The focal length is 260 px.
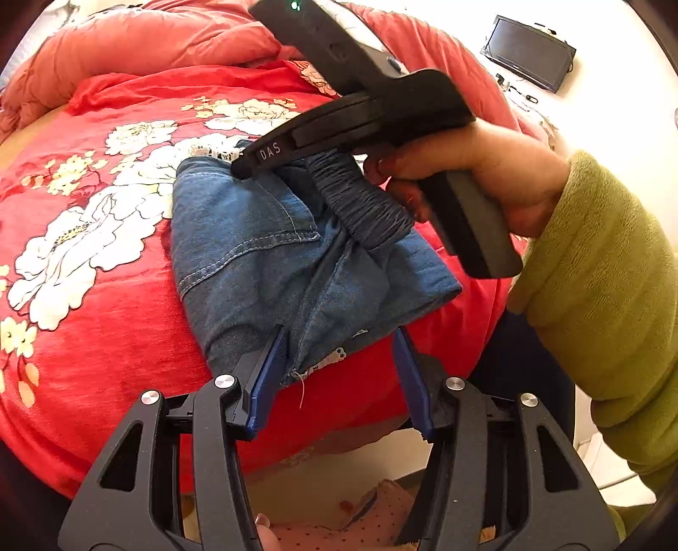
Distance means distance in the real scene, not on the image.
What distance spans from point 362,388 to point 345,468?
49.8 centimetres

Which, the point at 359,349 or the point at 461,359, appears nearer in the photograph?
the point at 359,349

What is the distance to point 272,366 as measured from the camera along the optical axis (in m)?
0.092

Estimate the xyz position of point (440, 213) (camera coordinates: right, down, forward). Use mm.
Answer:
(53, -30, 126)

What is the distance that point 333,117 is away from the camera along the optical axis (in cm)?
9.2

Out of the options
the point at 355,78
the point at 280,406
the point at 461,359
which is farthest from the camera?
the point at 461,359

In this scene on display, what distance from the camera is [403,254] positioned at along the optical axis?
0.188 meters

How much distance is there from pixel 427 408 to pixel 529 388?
198mm

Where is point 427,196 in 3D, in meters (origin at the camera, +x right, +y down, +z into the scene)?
(0.046, -0.038, 0.125)

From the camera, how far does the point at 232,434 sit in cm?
6.1

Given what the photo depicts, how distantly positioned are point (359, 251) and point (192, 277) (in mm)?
90

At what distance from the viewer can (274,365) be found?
0.094 metres

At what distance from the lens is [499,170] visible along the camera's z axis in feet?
0.296

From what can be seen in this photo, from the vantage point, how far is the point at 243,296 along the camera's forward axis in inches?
4.44

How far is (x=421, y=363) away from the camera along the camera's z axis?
0.087 meters

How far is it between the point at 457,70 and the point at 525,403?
0.671 meters

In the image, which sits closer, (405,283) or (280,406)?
(280,406)
